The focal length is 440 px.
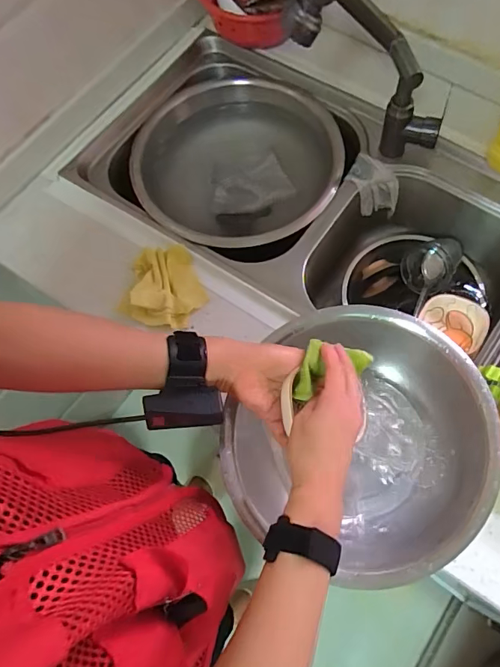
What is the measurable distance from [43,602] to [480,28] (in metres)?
0.887

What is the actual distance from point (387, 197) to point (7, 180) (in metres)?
0.602

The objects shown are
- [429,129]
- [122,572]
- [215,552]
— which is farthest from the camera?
[429,129]

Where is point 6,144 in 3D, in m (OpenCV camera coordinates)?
(-0.344, -0.268, 0.704)

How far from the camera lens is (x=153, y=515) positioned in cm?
38.7

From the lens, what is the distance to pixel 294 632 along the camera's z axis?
0.282 metres

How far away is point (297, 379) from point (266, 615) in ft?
0.712

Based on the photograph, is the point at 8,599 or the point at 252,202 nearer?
the point at 8,599

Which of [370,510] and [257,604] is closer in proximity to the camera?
[257,604]

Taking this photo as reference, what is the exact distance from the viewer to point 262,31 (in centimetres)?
76.8

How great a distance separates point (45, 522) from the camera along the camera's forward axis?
0.293 metres

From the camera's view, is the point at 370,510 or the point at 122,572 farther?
the point at 370,510

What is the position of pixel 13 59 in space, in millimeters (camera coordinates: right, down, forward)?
(-298, -349, 637)

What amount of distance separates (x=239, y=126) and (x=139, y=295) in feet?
1.302

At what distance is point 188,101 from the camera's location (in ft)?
2.717

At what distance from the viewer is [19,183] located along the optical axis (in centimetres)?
75.0

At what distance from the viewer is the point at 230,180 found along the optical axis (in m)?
0.772

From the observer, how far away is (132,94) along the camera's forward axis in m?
0.820

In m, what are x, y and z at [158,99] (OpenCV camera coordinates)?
(-0.151, -0.401, 0.822)

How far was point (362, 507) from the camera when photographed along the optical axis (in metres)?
0.497

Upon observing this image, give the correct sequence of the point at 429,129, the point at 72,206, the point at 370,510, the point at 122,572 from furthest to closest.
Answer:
the point at 72,206
the point at 429,129
the point at 370,510
the point at 122,572

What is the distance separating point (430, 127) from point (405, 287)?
237 millimetres

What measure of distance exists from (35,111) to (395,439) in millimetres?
682
